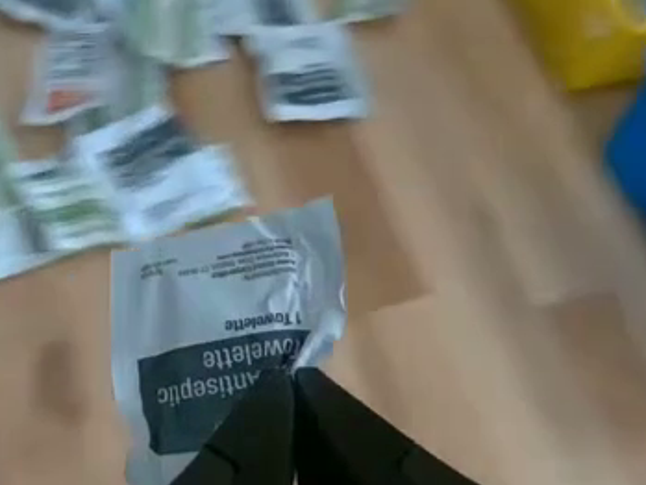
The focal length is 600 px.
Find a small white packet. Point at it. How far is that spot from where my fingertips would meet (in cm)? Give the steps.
Where the fingertips would meet: pixel (298, 389), depth ≈ 10.9 cm
Small white packet: pixel (313, 87), depth ≈ 27.6 cm
Ahead = object depth − fingertip depth = 27.6 − 10.9 = 16.7 cm
Right of the fingertips ≈ 2.3 cm
Down from the fingertips ≈ -11.1 cm
Straight-line distance = √(ahead² + right² + down²) = √(16.7² + 2.3² + (-11.1)²) = 20.2 cm
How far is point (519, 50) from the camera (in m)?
0.300
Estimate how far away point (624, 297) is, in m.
0.258
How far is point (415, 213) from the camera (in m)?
0.262
